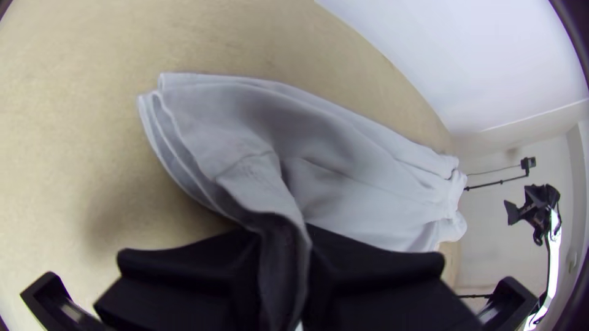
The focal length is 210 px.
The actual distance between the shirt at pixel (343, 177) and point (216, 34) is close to 14.0cm.
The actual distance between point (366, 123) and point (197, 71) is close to 15.5cm.
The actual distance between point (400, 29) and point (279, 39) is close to 24.8cm.
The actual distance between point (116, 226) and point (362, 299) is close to 10.1cm.
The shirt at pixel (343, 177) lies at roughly 15.9cm from the camera.
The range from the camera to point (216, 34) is 11.8cm.
